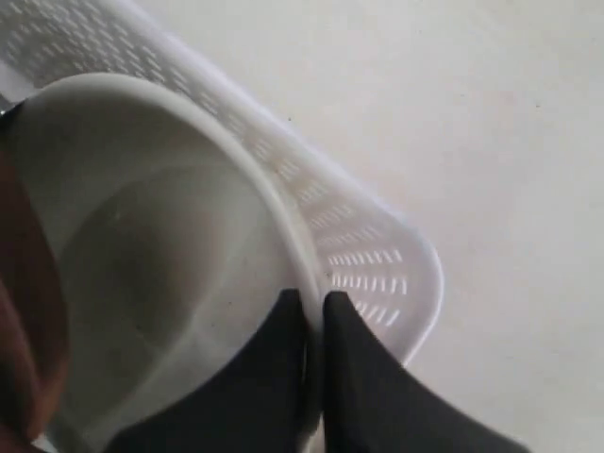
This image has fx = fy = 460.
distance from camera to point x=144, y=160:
165 millimetres
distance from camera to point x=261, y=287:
161 millimetres
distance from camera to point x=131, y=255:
170 millimetres
